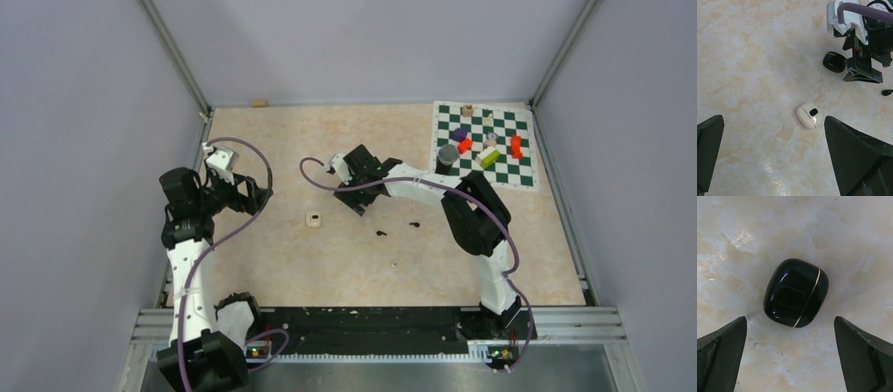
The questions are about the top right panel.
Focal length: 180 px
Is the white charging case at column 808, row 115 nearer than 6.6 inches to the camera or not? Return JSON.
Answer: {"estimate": false}
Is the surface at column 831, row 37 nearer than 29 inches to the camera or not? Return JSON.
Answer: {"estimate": true}
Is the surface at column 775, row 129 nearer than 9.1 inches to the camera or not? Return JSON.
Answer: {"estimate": false}
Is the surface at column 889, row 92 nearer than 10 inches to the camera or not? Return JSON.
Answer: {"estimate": false}
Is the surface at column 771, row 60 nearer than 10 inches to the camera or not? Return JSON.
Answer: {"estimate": false}
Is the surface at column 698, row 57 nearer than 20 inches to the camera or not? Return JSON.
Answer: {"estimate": true}
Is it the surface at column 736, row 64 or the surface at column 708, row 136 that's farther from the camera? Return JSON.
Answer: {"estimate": "surface at column 736, row 64"}
